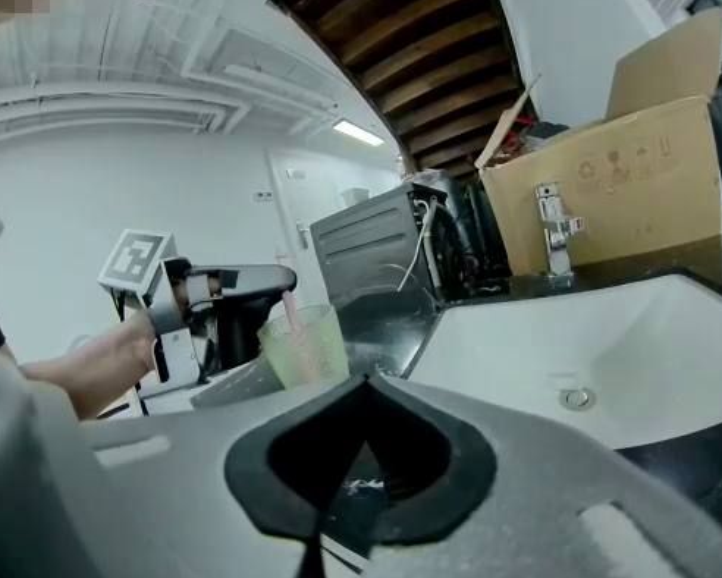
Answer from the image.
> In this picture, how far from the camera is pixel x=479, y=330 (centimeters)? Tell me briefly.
Looks like 28.7 centimetres.
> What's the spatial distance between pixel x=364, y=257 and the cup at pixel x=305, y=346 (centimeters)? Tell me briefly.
About 70.4 centimetres, straight-line.
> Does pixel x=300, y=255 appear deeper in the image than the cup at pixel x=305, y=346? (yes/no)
Yes.
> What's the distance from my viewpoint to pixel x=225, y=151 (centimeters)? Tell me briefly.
Approximately 179.9 centimetres.
